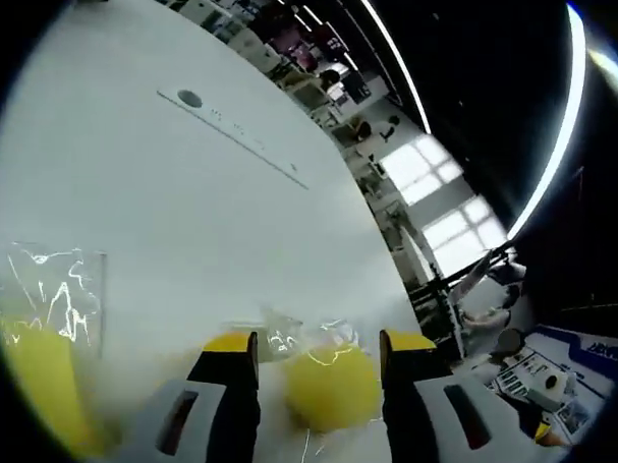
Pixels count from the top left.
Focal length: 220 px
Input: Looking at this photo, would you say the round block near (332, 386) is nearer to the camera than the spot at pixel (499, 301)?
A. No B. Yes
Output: B. Yes
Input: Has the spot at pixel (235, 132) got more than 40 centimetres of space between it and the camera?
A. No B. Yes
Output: A. No
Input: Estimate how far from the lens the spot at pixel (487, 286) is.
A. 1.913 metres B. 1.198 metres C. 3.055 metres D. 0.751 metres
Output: C. 3.055 metres
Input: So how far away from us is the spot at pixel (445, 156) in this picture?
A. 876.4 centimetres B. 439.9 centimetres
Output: B. 439.9 centimetres
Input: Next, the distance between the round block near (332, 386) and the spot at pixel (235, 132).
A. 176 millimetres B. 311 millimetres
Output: B. 311 millimetres
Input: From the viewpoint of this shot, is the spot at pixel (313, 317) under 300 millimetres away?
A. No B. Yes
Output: B. Yes
